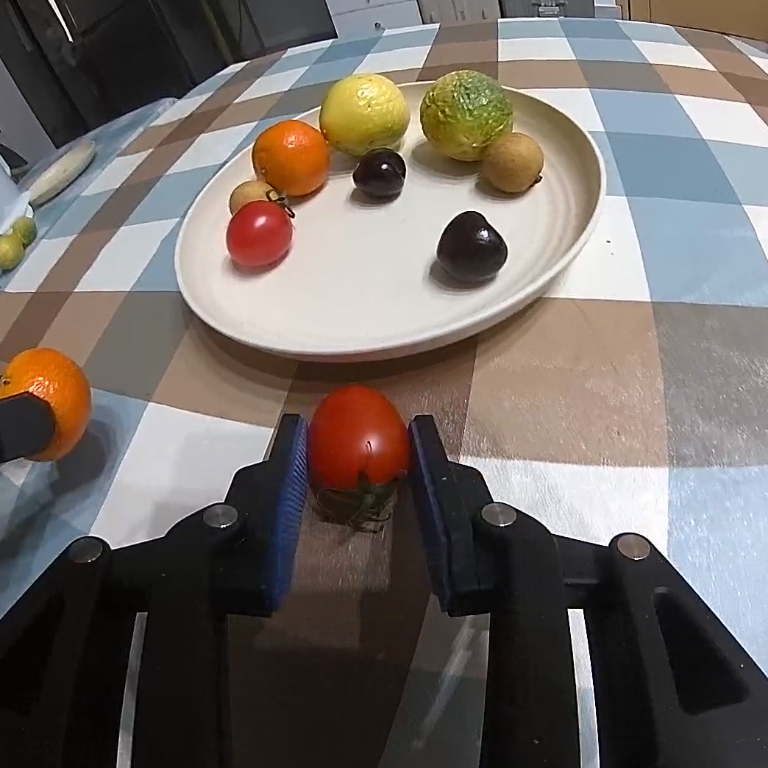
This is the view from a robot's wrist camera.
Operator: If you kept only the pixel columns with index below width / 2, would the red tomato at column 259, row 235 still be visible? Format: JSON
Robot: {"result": "yes"}
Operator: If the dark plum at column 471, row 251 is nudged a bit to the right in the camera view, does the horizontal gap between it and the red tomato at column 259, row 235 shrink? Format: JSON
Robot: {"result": "no"}
